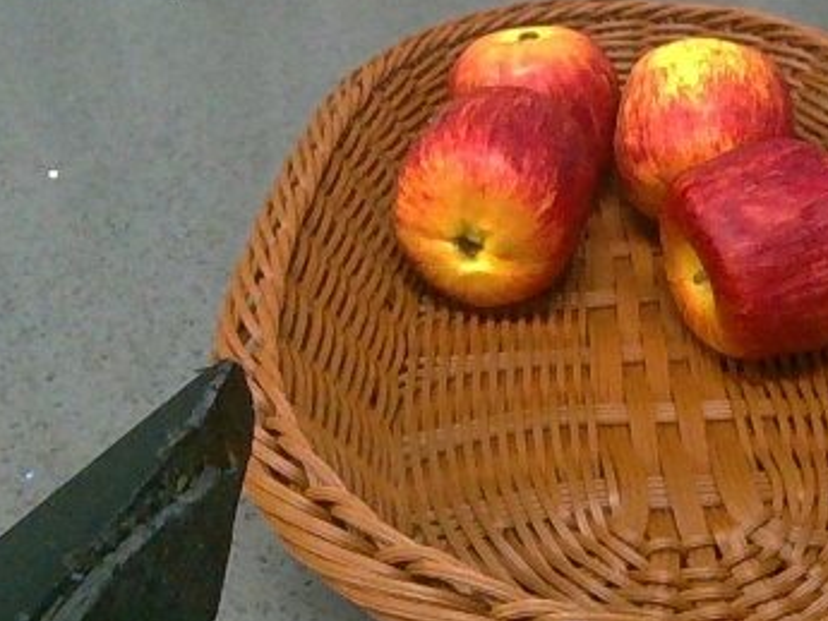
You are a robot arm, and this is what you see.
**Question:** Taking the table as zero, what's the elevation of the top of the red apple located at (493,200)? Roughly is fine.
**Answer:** 8 cm

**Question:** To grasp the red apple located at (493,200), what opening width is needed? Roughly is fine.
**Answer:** 6 cm

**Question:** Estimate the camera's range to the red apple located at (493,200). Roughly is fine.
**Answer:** 31 cm

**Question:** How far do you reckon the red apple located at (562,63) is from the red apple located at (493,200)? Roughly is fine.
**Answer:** 9 cm

